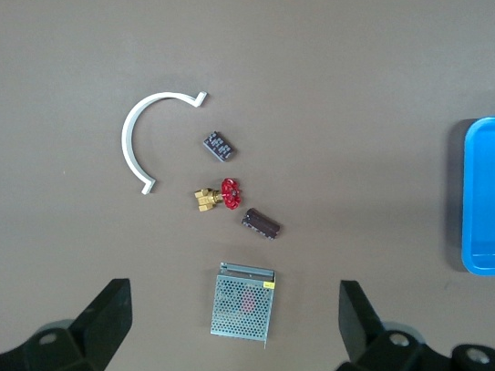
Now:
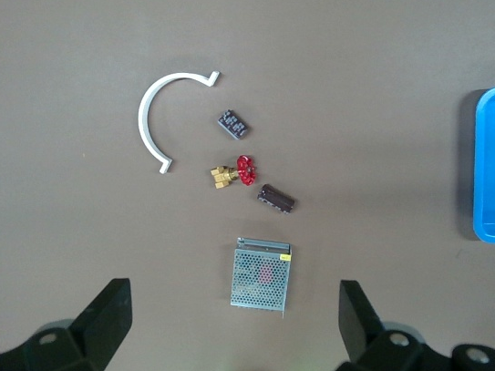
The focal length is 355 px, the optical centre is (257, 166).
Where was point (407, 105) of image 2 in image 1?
[396, 132]
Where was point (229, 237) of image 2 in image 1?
[211, 262]
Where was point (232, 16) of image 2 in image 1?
[222, 38]
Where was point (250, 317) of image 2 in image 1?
[231, 347]
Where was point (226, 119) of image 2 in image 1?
[212, 141]
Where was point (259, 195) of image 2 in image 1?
[243, 219]
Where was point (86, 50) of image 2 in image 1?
[71, 66]
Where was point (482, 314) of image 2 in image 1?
hidden
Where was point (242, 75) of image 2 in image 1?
[229, 96]
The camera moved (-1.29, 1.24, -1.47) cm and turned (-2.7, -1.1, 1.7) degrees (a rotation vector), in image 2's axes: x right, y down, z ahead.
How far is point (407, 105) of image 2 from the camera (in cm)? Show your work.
In image 1: (396, 132)
Lens distortion: small
Without the rotation = (396, 132) rotated by (2.7, 1.1, -1.7) degrees = (403, 110)
Disparity in y = 110 - 105 = 5 px, too small to triangulate
Depth by eye ~ 59.7 cm
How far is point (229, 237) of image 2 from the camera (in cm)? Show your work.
In image 1: (211, 262)
Lens distortion: small
Without the rotation = (211, 262) rotated by (2.7, 1.1, -1.7) degrees = (221, 245)
Disparity in x = 221 - 229 = -8 px, too small to triangulate
Depth by eye ~ 65.6 cm
